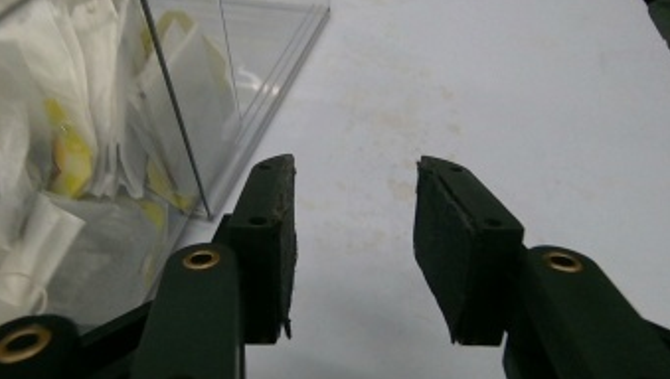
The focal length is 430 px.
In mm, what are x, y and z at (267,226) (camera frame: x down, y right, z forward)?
(6, -12, 75)

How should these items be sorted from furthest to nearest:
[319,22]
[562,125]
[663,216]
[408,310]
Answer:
[319,22] → [562,125] → [663,216] → [408,310]

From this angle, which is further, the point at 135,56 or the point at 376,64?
the point at 376,64

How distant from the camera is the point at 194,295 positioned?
0.204 ft

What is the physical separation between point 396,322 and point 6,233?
0.12 m

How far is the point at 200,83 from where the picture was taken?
0.469 ft

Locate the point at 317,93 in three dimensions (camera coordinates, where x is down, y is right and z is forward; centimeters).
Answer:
(-5.2, -1.0, 23.0)

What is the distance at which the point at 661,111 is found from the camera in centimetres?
22.3

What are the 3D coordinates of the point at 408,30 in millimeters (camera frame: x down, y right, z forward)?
(-103, 47, 276)

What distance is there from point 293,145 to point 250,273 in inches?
5.22

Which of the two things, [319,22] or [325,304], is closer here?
[325,304]

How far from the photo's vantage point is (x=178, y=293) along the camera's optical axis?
62mm

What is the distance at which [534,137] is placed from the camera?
0.21 meters

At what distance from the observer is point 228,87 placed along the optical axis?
6.72 inches

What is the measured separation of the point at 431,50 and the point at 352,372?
19.6cm

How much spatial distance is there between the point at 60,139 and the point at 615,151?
22.4 centimetres

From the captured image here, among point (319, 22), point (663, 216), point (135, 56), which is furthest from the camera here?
point (319, 22)

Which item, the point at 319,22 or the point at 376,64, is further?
the point at 319,22

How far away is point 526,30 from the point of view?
27.8 cm

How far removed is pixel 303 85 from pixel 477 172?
0.10 m

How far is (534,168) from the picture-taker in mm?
195

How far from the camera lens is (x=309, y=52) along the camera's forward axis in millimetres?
258

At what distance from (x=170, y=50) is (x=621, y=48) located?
0.27m
